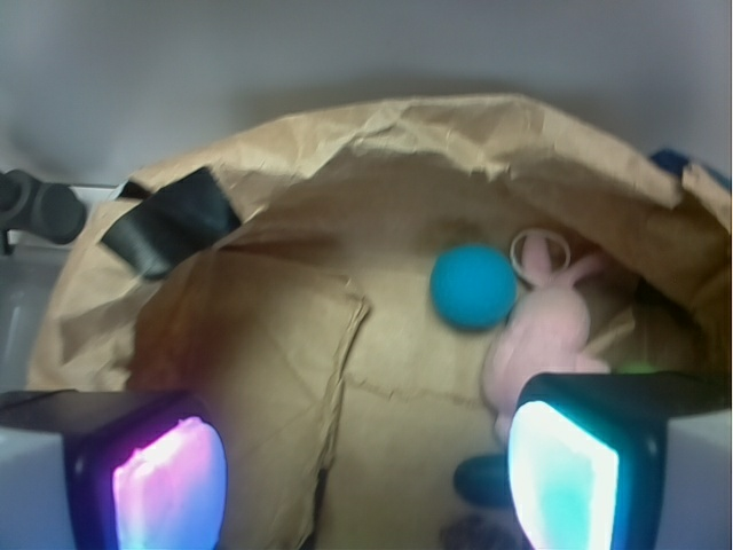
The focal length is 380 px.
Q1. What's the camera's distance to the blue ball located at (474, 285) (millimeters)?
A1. That's 169 millimeters.

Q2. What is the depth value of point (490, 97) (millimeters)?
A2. About 111 millimeters.

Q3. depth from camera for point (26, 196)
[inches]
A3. 8.6 inches from the camera.

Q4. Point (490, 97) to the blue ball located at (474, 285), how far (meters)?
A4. Approximately 0.083 meters.

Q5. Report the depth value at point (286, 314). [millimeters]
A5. 205 millimeters, roughly.

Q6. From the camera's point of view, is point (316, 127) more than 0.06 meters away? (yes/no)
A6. yes

